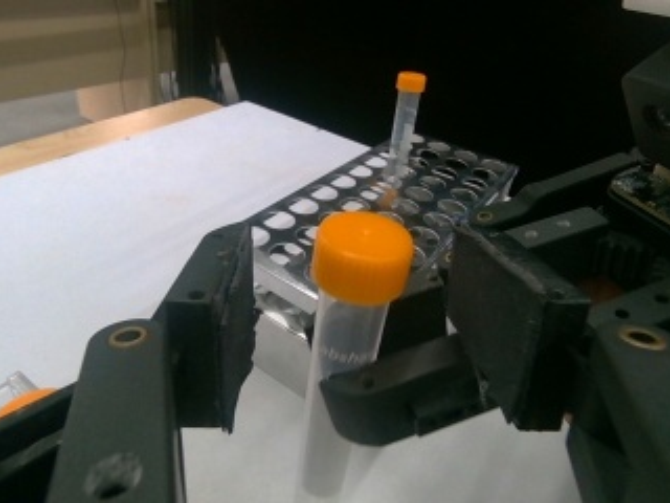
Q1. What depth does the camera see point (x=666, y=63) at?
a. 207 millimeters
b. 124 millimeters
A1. b. 124 millimeters

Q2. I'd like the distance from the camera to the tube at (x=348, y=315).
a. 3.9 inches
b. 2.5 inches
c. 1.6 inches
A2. a. 3.9 inches

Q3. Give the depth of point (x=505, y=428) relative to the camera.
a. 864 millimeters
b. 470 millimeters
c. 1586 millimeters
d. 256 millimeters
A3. d. 256 millimeters

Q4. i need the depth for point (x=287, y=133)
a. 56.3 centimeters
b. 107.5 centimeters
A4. a. 56.3 centimeters

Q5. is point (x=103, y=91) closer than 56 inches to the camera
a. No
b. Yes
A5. a. No

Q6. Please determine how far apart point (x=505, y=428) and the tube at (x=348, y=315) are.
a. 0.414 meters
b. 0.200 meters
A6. b. 0.200 meters

